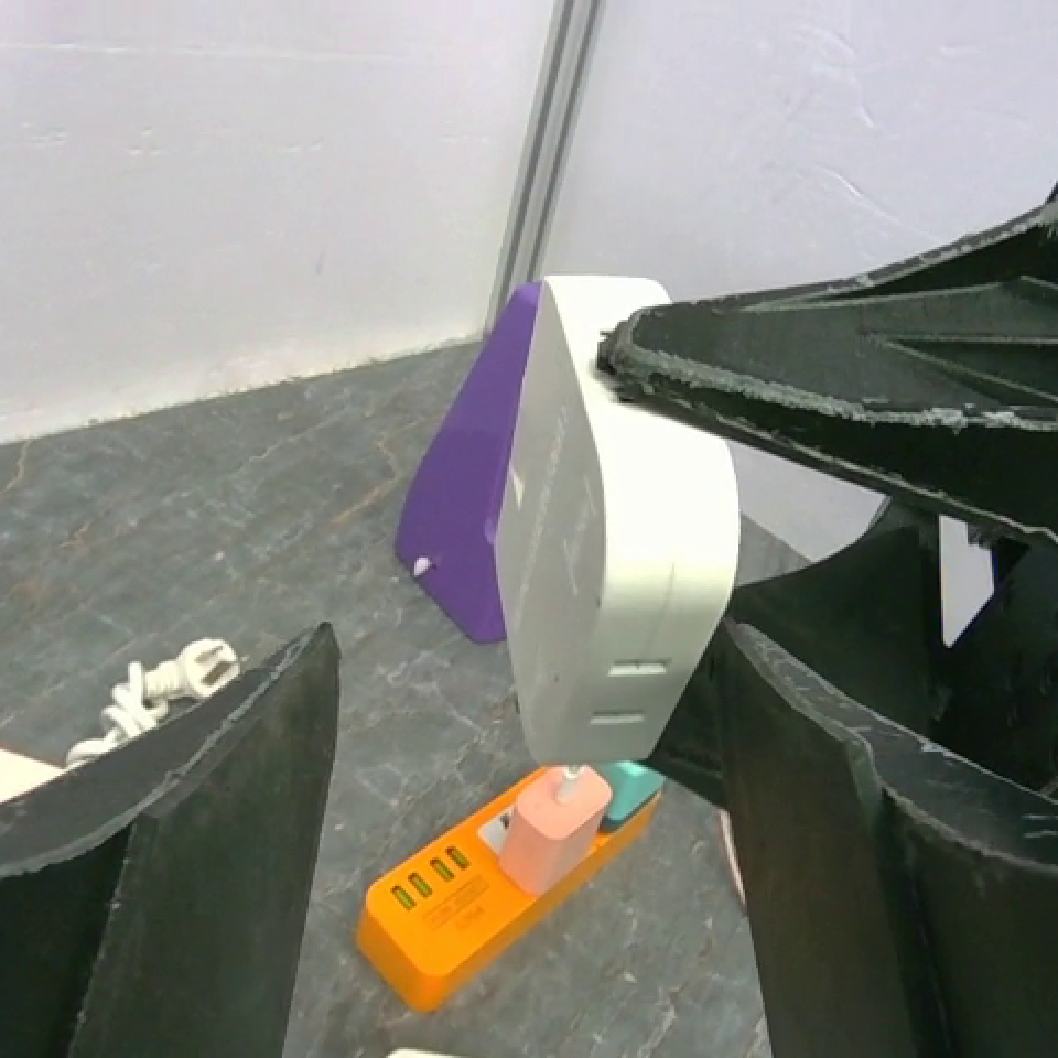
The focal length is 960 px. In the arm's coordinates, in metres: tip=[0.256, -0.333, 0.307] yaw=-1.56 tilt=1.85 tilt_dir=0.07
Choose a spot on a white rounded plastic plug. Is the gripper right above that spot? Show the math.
White rounded plastic plug: pixel (618, 532)
Where the gripper would land: (529, 650)
Error right in the picture ~ 0.003 m
Error up in the picture ~ -0.023 m, ignoring height (the point only appears above the landing spot because of the viewpoint)
Picture right, in the arm's axes = (cos(yaw), sin(yaw)) = (cos(-1.56), sin(-1.56)) = (0.011, -1.000)
Picture up, in the arm's axes = (-sin(yaw), cos(yaw)) = (1.000, 0.011)
Move = error right * picture right + error up * picture up = 0.003 * (0.011, -1.000) + (-0.023) * (1.000, 0.011) = (-0.023, -0.003) m
Target = tip + move = (0.256, -0.333) + (-0.023, -0.003) = (0.233, -0.336) m
Distance to move = sqrt((-0.023)**2 + (-0.003)**2) = 0.023 m
Lined up (within 0.02 m)? 0.023 >= 0.02, so no
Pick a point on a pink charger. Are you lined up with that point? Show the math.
Pink charger: pixel (556, 823)
Where the gripper would land: (529, 650)
Error right in the picture ~ 0.056 m
Error up in the picture ~ 0.145 m, ignoring height (the point only appears below the landing spot because of the viewpoint)
Picture right, in the arm's axes = (cos(yaw), sin(yaw)) = (cos(-1.56), sin(-1.56)) = (0.011, -1.000)
Picture up, in the arm's axes = (-sin(yaw), cos(yaw)) = (1.000, 0.011)
Move = error right * picture right + error up * picture up = 0.056 * (0.011, -1.000) + 0.145 * (1.000, 0.011) = (0.146, -0.054) m
Target = tip + move = (0.256, -0.333) + (0.146, -0.054) = (0.402, -0.387) m
Distance to move = sqrt(0.146**2 + (-0.054)**2) = 0.156 m
Lined up (within 0.02 m)? 0.156 >= 0.02, so no
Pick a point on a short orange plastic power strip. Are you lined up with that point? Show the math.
Short orange plastic power strip: pixel (463, 904)
Where the gripper would land: (529, 650)
Error right in the picture ~ 0.025 m, ignoring height (the point only appears left of the landing spot because of the viewpoint)
Error up in the picture ~ 0.131 m, ignoring height (the point only appears below the landing spot because of the viewpoint)
Picture right, in the arm's axes = (cos(yaw), sin(yaw)) = (cos(-1.56), sin(-1.56)) = (0.011, -1.000)
Picture up, in the arm's axes = (-sin(yaw), cos(yaw)) = (1.000, 0.011)
Move = error right * picture right + error up * picture up = 0.025 * (0.011, -1.000) + 0.131 * (1.000, 0.011) = (0.131, -0.024) m
Target = tip + move = (0.256, -0.333) + (0.131, -0.024) = (0.387, -0.357) m
Distance to move = sqrt(0.131**2 + (-0.024)**2) = 0.133 m
Lined up (within 0.02 m)? 0.133 >= 0.02, so no
